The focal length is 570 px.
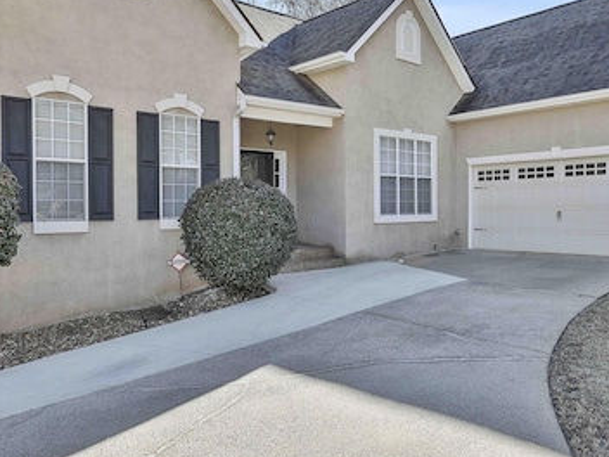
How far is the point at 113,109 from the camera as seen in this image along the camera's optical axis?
9.52 m

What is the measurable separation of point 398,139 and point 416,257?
2831mm

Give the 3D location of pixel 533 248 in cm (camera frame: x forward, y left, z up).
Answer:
(1326, -556, -48)

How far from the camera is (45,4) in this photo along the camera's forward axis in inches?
355

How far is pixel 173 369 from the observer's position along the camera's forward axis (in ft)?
20.8

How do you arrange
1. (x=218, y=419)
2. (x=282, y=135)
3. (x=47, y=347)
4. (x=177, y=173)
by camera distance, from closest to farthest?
(x=218, y=419), (x=47, y=347), (x=177, y=173), (x=282, y=135)

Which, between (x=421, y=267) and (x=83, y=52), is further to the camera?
(x=421, y=267)

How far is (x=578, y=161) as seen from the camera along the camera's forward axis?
1225 cm

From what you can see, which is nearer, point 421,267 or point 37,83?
point 37,83

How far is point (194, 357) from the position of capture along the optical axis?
22.0 feet

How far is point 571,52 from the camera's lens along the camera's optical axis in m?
13.2

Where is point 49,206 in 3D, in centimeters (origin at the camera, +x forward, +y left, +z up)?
(913, 363, 34)

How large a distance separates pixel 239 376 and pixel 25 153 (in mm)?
5088

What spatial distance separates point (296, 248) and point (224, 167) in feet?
9.21

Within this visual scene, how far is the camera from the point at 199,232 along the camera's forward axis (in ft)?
30.1

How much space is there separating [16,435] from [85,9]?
6.63 metres

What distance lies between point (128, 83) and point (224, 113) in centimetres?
169

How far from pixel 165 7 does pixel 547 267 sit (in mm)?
8466

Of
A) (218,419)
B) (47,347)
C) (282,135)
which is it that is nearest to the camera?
(218,419)

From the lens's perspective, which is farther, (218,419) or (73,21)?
(73,21)

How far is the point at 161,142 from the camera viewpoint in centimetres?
1001

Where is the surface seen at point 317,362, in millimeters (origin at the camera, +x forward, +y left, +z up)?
(6126, -165, -1394)

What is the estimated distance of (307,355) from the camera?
21.0 feet
